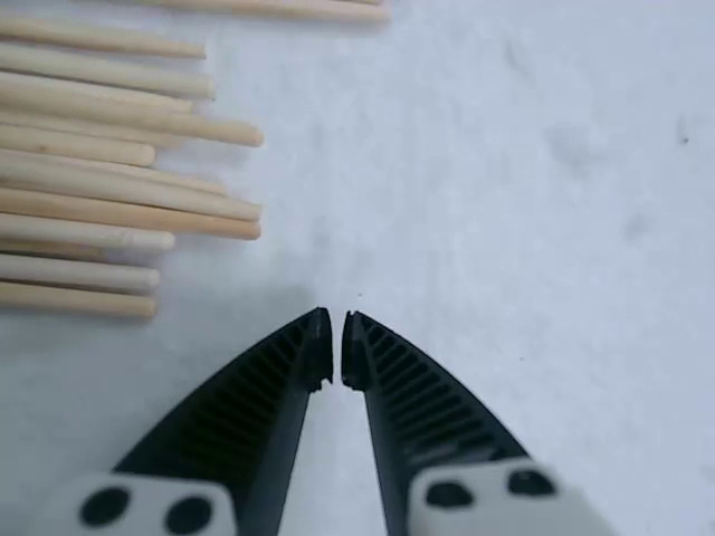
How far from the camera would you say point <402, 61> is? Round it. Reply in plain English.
About 7in from the camera.
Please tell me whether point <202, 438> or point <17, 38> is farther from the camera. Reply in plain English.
I'd go with point <17, 38>.
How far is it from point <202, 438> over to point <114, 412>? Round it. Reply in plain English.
~3in
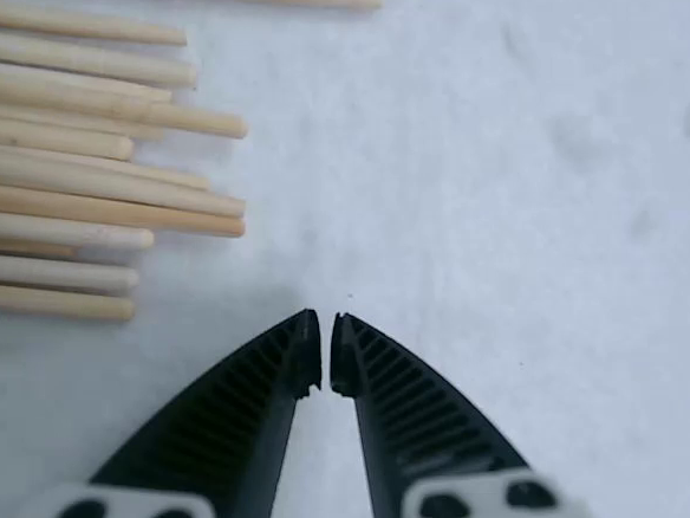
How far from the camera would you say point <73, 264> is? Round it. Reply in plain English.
About 6in from the camera.
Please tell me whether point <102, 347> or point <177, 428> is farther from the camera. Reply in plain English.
I'd go with point <102, 347>.
